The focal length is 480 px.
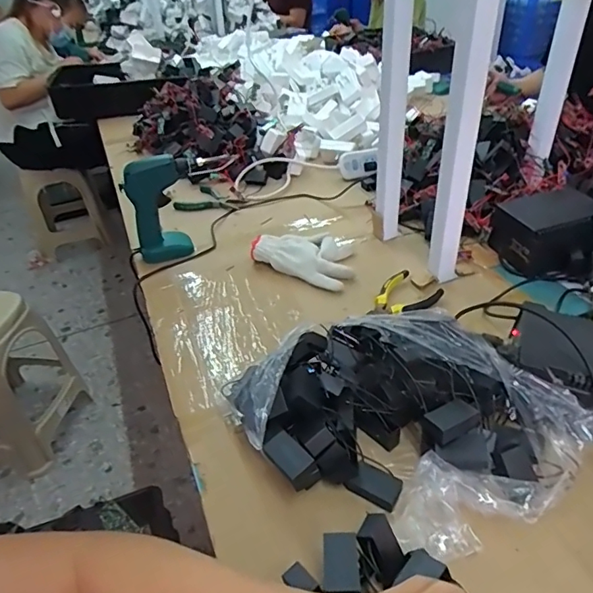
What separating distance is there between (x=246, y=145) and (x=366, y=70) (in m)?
0.517

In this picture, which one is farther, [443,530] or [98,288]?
[98,288]

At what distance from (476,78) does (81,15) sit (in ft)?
6.459

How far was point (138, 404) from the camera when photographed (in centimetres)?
157.7

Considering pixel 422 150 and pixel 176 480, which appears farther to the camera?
pixel 176 480

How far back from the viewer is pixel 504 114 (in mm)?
965

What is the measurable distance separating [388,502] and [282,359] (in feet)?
0.581

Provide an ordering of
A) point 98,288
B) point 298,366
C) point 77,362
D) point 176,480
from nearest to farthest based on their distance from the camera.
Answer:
point 298,366
point 176,480
point 77,362
point 98,288

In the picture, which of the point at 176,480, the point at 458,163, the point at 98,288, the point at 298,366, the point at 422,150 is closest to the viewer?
the point at 298,366

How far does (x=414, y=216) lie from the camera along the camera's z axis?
2.983ft

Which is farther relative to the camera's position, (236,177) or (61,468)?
(61,468)

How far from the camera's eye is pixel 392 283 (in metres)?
0.739

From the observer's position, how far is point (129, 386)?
1630 millimetres

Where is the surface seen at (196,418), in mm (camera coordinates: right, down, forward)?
(-119, 145, 573)

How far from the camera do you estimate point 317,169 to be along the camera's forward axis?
1.104 m

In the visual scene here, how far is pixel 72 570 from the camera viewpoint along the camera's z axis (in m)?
0.342

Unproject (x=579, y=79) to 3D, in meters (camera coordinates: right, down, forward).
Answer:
(0.843, -0.647, 1.428)

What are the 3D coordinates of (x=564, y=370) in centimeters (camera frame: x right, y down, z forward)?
(27.3, 7.5, 48.8)

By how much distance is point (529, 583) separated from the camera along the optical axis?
0.415 meters

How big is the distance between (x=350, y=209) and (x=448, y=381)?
524 millimetres

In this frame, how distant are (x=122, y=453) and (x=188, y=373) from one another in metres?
0.946

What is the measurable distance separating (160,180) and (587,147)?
2.674 ft

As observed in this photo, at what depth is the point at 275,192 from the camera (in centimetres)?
105.0
